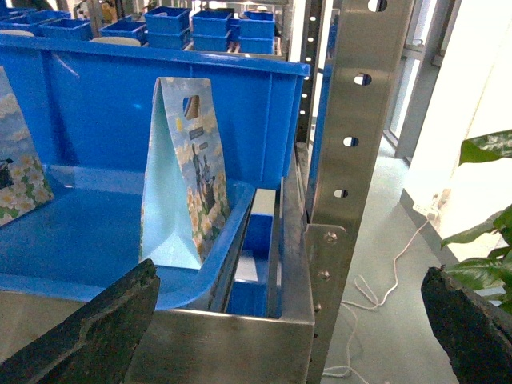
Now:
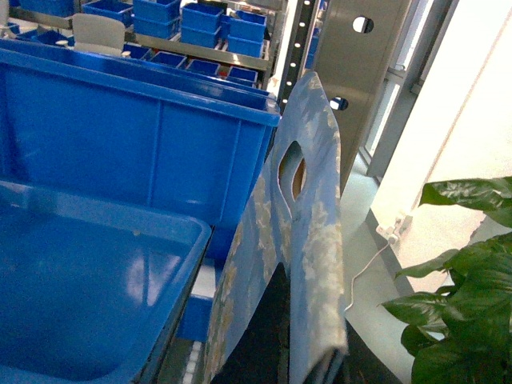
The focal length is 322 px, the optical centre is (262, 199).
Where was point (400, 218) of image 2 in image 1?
[437, 193]
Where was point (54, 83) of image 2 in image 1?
[93, 64]
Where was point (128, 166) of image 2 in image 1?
hidden
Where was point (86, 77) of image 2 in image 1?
[121, 52]
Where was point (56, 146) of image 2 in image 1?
[99, 127]
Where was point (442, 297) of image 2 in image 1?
[495, 260]
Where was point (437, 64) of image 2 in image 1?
[458, 27]
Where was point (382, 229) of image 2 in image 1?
[419, 206]
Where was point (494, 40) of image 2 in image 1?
out of view
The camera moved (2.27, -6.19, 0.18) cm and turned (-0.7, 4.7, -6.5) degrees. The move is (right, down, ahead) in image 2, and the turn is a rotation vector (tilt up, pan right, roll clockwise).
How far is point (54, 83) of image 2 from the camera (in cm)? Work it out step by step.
Same point in image 1: (93, 64)
Lens distortion: small
With the camera's turn undone = (93, 64) rotated by (0.7, -4.7, 6.5) degrees = (75, 32)
Disparity in y = 32 − 83 = -51 px
Pixels from centre = 32 − 199 = -167 px
Depth = (focal length × move down − pixels from centre × move ahead) / disparity = (322 × (-6.19) − (-167) × 0.18) / (-51) = (-1993.18 − (-30.06)) / (-51) = -1963.12 / (-51) = 38.5 cm
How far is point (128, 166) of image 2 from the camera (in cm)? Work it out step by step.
Same point in image 1: hidden, so can't triangulate
Estimated depth ≈ 41.7 cm
